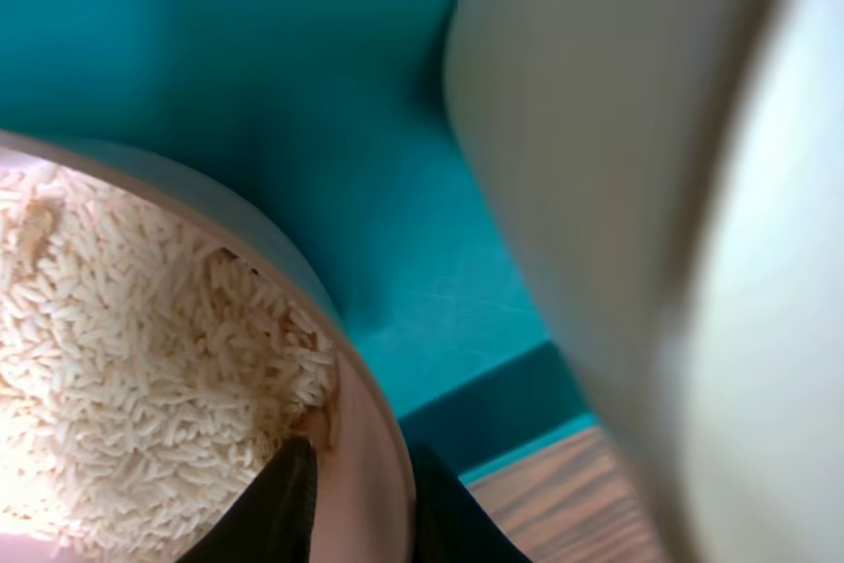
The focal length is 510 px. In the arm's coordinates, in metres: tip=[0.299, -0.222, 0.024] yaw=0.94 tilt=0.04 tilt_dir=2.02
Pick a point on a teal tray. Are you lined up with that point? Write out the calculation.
Teal tray: at (280, 93)
Spot straight below the gripper: (354, 462)
Offset right in the picture ≈ -0.013 m
Offset up in the picture ≈ 0.064 m
Picture right, in the arm's axes = (cos(yaw), sin(yaw)) = (cos(0.94), sin(0.94)) = (0.590, 0.808)
Picture up, in the arm's axes = (-sin(yaw), cos(yaw)) = (-0.808, 0.590)
Move = offset right × picture right + offset up × picture up = -0.013 × (0.590, 0.808) + 0.064 × (-0.808, 0.590) = (-0.059, 0.027) m
New position = tip + move = (0.299, -0.222) + (-0.059, 0.027) = (0.240, -0.195) m
Distance to move = √((-0.059)² + 0.027²) = 0.065 m
Lined up (within 0.02 m)? 0.065 ≥ 0.02, so no
